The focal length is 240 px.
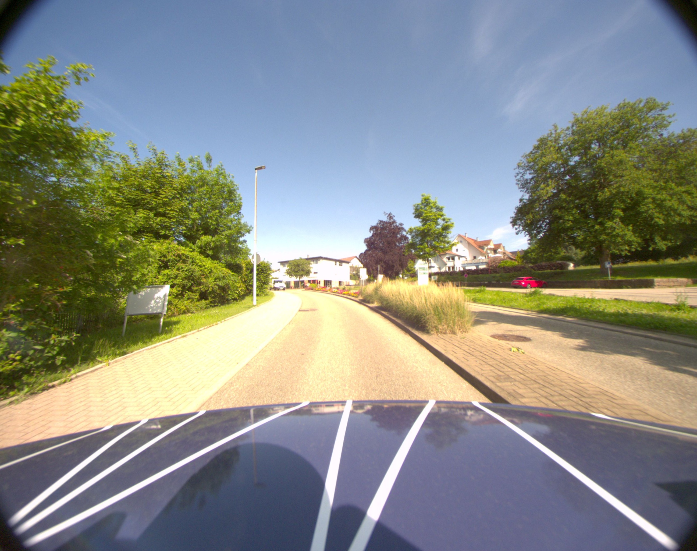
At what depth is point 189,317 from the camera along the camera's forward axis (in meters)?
10.0

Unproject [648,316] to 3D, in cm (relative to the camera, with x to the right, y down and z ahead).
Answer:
(905, 115, 742)

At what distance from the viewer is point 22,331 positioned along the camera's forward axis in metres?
3.34

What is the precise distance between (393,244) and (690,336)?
52.8 meters

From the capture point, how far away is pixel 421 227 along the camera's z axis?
79.0 feet

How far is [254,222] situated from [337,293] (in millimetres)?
13820

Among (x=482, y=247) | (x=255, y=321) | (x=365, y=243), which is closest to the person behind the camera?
(x=255, y=321)

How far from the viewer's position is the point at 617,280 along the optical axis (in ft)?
80.4

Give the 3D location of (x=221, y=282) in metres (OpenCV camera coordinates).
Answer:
(-6.00, 0.20, 11.45)

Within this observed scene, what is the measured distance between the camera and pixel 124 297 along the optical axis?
207 inches

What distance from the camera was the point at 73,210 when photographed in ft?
13.5

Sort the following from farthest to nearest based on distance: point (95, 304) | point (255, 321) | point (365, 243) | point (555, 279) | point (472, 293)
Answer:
point (365, 243) → point (555, 279) → point (472, 293) → point (255, 321) → point (95, 304)

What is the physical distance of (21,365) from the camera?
3.16 meters

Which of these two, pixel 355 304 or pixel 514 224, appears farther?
pixel 514 224

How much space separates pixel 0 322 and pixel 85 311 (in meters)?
2.20

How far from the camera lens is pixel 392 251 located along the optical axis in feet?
199

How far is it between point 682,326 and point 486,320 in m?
4.37

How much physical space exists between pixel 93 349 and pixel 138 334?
57.9 inches

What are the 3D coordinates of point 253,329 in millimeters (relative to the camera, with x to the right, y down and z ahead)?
(-3202, 1690, 8145)

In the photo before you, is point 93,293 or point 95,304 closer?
point 93,293

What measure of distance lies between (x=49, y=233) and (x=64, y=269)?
56 cm

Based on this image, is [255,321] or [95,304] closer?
[95,304]

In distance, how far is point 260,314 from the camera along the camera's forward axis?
11.0 metres
